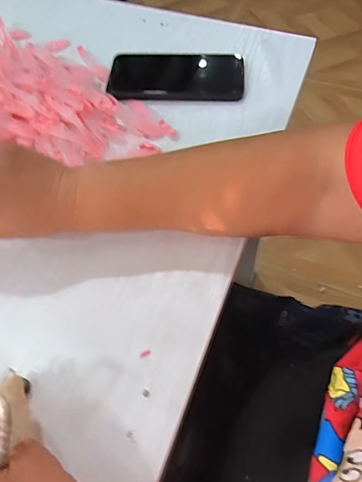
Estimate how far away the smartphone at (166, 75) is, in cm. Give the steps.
Edge pixels: (108, 78), (244, 78)
Actual span across the line of sight ≈ 16.1 cm
Span in pixels = 244 − 108 = 136 px
Focal length ≈ 410 px
Distance = focal length × actual span ÷ span in pixels = 410 × 16.1 ÷ 136 = 48.5 cm
